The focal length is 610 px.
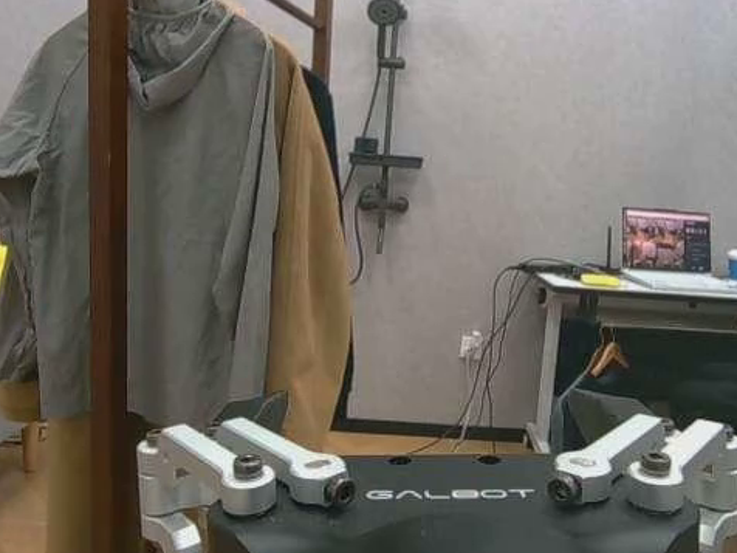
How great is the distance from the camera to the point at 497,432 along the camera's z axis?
252.5 cm

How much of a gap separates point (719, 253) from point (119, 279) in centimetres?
232.7

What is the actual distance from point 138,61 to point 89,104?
0.347ft

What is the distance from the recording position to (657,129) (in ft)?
7.68

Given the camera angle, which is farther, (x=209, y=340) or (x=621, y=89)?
(x=621, y=89)

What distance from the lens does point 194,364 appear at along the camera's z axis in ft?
3.03

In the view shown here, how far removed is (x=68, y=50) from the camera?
97.9 centimetres

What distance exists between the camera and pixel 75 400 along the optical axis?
1.00 meters

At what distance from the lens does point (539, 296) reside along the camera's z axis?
2.21m

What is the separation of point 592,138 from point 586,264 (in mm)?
496

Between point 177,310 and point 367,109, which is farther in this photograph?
point 367,109

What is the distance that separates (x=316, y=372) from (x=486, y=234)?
159.2 cm

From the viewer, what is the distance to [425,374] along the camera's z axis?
8.252ft

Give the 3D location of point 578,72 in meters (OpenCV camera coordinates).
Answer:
(0.819, -0.798, 2.322)

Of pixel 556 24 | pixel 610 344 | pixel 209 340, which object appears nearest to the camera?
pixel 209 340

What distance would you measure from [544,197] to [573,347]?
0.61 metres

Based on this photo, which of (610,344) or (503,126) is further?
(503,126)

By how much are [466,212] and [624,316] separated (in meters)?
0.74

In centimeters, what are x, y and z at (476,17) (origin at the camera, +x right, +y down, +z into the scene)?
(41.5, -99.8, 230.8)

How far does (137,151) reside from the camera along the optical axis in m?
0.95

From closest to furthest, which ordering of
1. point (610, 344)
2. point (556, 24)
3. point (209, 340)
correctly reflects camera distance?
1. point (209, 340)
2. point (610, 344)
3. point (556, 24)

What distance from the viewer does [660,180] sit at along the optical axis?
2368 millimetres

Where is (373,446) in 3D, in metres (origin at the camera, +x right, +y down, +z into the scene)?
(0.024, 0.674, 2.439)
